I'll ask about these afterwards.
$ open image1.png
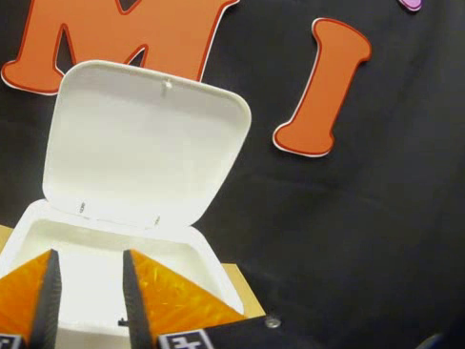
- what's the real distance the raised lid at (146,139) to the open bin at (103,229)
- Approx. 11.9 cm
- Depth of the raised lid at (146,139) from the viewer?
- Approx. 27.9 cm
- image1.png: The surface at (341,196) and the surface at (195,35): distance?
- Approx. 48.0 cm
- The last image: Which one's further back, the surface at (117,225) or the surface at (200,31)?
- The surface at (200,31)
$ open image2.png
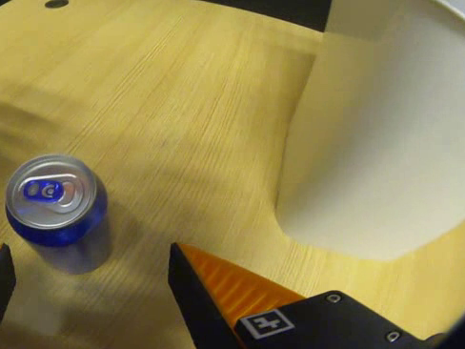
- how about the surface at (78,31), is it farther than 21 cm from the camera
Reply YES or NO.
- YES
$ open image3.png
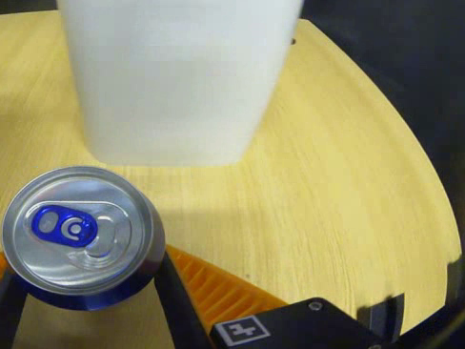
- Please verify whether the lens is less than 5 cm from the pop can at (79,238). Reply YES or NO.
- NO
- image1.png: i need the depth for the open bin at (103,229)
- Approx. 29.7 cm
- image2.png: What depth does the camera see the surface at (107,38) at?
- Approx. 41.7 cm
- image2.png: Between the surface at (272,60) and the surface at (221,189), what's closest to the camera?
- The surface at (221,189)
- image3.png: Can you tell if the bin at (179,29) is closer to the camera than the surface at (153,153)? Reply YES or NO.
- YES
